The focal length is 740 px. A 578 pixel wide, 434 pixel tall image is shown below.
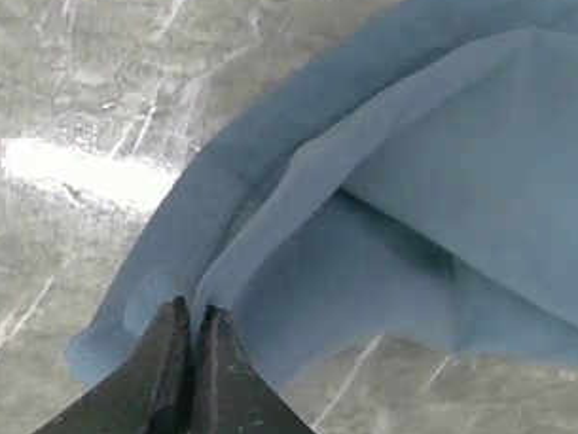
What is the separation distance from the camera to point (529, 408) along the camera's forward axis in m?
0.320

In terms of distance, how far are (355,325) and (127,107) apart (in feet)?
0.385

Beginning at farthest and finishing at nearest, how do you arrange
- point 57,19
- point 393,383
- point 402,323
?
1. point 393,383
2. point 402,323
3. point 57,19

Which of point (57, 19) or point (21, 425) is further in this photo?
point (21, 425)

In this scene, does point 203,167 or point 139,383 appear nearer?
point 139,383

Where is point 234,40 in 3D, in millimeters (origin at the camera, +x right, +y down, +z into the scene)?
(-20, -63, 268)

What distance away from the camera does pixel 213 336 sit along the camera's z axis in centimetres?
12.2

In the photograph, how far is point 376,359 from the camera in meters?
0.310

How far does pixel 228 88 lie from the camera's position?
0.896 ft

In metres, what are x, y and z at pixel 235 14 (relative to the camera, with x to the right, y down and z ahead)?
(-0.019, -0.072, 0.265)

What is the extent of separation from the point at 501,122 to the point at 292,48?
8.0cm

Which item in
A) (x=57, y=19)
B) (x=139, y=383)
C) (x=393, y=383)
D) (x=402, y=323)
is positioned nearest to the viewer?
(x=139, y=383)

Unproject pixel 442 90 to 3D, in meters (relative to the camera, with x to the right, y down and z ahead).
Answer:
(0.054, -0.045, 0.271)

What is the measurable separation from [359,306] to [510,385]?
0.284 feet

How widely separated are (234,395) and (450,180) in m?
0.197

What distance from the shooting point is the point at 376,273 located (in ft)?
0.920

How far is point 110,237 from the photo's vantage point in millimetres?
290

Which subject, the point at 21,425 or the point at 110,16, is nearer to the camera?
the point at 110,16

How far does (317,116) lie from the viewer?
27.4cm

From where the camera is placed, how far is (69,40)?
0.265 metres

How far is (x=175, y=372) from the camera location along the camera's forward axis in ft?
0.351

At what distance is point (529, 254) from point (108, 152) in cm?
16.4

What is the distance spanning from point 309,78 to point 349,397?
135mm
